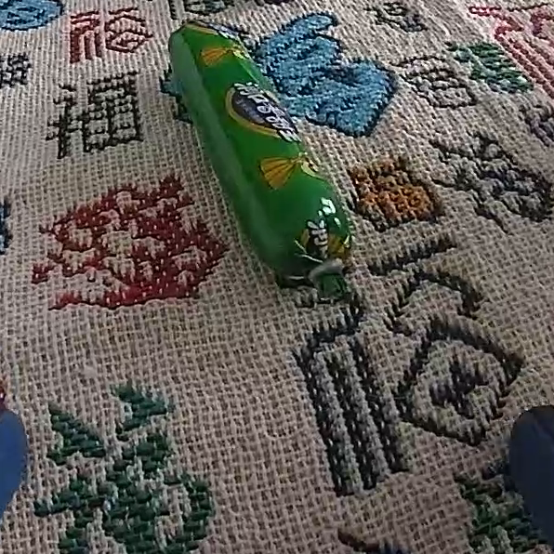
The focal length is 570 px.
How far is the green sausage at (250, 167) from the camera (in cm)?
13.6
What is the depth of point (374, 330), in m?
0.127
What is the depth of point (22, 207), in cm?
15.0
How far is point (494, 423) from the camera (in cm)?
11.2
